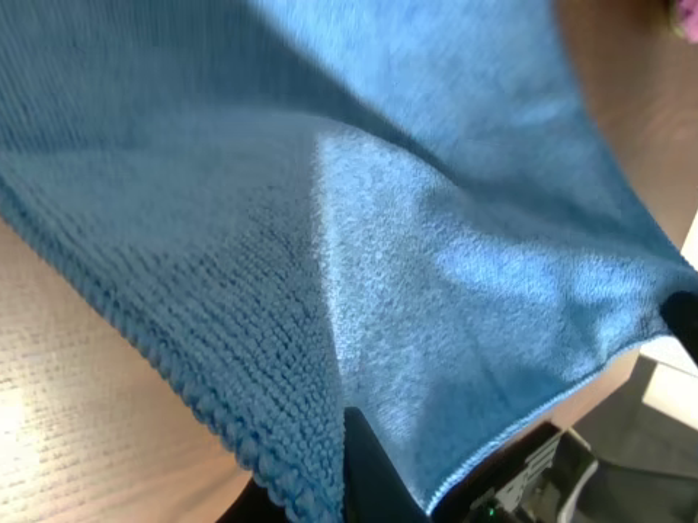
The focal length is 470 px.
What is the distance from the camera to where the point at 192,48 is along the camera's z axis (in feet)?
0.561

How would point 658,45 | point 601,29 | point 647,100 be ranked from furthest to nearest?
point 647,100, point 658,45, point 601,29

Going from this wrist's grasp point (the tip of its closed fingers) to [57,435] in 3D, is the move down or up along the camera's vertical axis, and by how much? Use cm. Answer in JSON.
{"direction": "down", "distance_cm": 4.0}

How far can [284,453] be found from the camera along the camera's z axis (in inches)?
2.79

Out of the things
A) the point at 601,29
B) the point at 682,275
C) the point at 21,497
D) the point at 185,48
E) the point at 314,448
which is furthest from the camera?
the point at 601,29

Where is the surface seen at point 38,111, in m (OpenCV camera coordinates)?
(-0.095, -0.046, 0.138)

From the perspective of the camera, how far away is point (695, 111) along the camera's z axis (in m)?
0.607

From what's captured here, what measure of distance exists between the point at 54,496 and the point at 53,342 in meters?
0.079

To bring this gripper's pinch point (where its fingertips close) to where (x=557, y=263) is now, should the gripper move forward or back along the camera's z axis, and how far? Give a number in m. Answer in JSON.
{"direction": "forward", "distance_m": 0.144}

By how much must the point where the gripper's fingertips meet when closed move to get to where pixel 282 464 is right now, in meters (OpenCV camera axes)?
(-0.003, -0.005, -0.027)

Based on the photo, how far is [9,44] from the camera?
0.134 meters

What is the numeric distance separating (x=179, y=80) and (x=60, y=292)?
9.2 centimetres

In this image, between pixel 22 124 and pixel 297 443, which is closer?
pixel 297 443

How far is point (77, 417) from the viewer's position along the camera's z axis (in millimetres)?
197

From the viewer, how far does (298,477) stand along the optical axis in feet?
0.218

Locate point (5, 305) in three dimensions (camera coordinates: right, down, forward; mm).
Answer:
(-124, 16, 162)

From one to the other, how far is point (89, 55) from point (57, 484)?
0.181 m

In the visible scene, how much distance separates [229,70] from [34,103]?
7.1cm

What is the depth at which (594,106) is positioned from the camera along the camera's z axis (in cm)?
41.9

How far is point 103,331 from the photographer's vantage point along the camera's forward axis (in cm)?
19.1

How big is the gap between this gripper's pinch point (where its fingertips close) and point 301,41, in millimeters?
165

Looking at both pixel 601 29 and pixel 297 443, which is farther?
pixel 601 29

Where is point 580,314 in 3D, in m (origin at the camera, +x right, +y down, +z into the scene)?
(0.115, 0.026, 0.240)

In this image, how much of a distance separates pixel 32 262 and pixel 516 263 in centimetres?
21.1

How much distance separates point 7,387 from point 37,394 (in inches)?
0.46

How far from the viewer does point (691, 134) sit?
62.8 cm

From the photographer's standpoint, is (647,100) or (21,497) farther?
(647,100)
